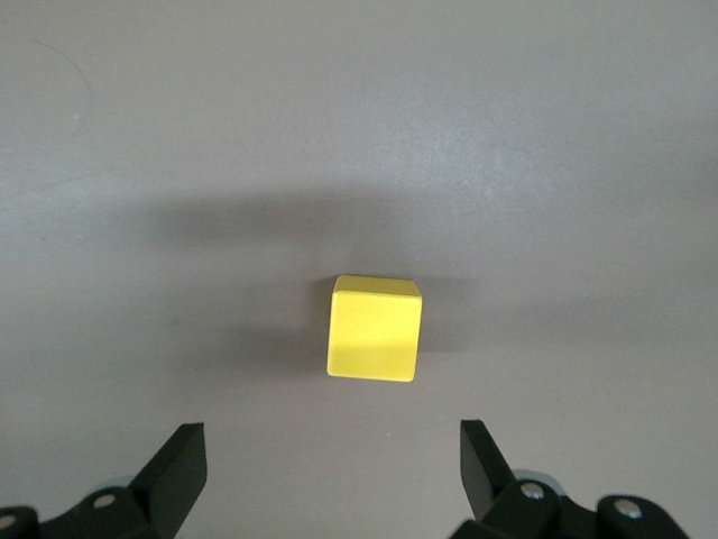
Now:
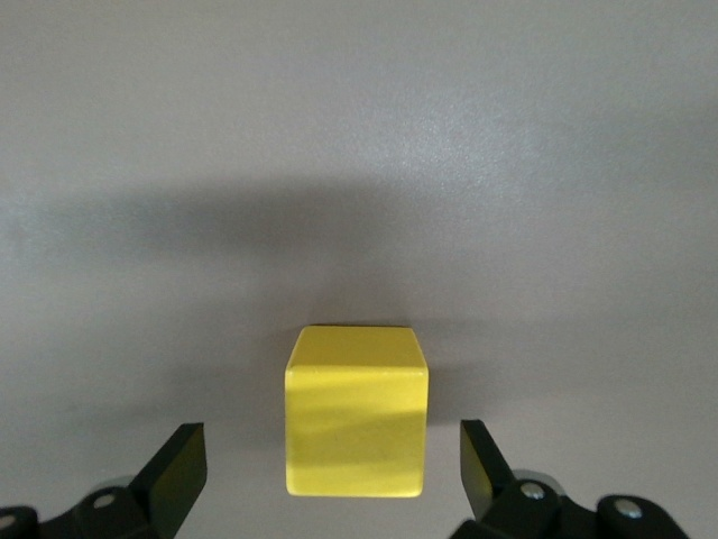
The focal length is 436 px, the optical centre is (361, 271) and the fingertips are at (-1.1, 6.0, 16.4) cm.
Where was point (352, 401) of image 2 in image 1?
[372, 315]
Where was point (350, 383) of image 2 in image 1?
[372, 303]
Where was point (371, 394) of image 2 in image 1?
[385, 311]
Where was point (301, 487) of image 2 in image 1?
[337, 370]
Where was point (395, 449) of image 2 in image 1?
[398, 348]
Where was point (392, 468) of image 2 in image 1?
[395, 360]
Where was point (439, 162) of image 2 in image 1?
[438, 169]
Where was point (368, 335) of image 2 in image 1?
[383, 281]
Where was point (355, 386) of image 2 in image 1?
[375, 305]
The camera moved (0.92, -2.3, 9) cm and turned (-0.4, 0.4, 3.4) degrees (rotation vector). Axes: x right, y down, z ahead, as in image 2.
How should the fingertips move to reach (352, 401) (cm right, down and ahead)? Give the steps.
In image 1: (372, 315)
Lens distortion: small
Without the rotation = (372, 315) rotated by (0.4, -0.4, -3.4) degrees = (371, 311)
Disparity in y = 311 - 401 = -90 px
Pixels from centre = 311 - 271 = 40 px
Depth = (focal length * move down - pixels from centre * move ahead) / disparity = (436 * (-2.3) - 40 * 9) / (-90) = (-1002.8 - 360) / (-90) = -1362.8 / (-90) = 15.1 cm
Right of the camera = (x - centre x) * depth / focal length = (352 - 361) * 15.1 / 436 = -0.3 cm
Down from the camera = (y - centre y) * depth / focal length = (401 - 271) * 15.1 / 436 = 4.5 cm
From the fingertips = (right, down, depth) - fingertips = (-0.3, 4.5, 15.1) - (-1.1, 6.0, 16.4) = (0.8, -1.5, -1.3) cm
Is that point where the fingertips would close? maybe
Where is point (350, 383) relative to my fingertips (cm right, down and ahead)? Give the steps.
In image 1: (372, 303)
Lens distortion: small
Without the rotation = (372, 303) rotated by (0.4, -0.4, -3.4) degrees = (371, 299)
Disparity in y = 299 - 383 = -84 px
Pixels from centre = 299 - 271 = 28 px
Depth = (focal length * move down - pixels from centre * move ahead) / disparity = (436 * (-2.3) - 28 * 9) / (-84) = (-1002.8 - 252) / (-84) = -1254.8 / (-84) = 14.9 cm
Right of the camera = (x - centre x) * depth / focal length = (350 - 361) * 14.9 / 436 = -0.4 cm
Down from the camera = (y - centre y) * depth / focal length = (383 - 271) * 14.9 / 436 = 3.8 cm
From the fingertips = (right, down, depth) - fingertips = (-0.4, 3.8, 14.9) - (-1.1, 6.0, 16.4) = (0.7, -2.2, -1.5) cm
Is that point where the fingertips would close? no
